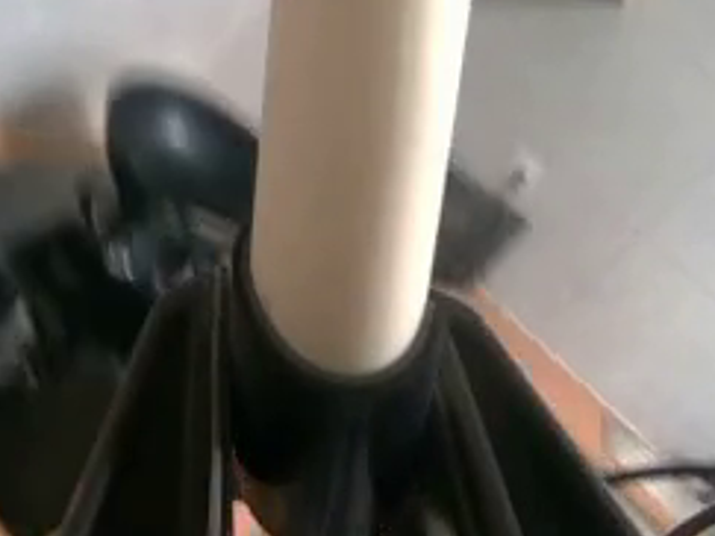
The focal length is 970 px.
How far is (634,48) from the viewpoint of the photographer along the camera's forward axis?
1963 mm

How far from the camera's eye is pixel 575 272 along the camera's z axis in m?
1.992

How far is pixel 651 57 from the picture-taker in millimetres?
1948

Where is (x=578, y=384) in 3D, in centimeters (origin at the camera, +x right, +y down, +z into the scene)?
(43.5, 23.5, 195.6)

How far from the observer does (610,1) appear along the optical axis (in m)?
1.976

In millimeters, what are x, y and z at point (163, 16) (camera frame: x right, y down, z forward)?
(-246, -315, 1217)

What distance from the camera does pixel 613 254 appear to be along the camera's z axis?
1965mm

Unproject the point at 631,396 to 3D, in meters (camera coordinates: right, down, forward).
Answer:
(0.532, 0.255, 1.933)

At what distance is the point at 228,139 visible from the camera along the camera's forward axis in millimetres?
1181

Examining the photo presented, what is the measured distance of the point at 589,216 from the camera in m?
1.987

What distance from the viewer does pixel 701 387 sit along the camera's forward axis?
6.187 ft

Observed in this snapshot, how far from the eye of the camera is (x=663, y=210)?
6.342ft
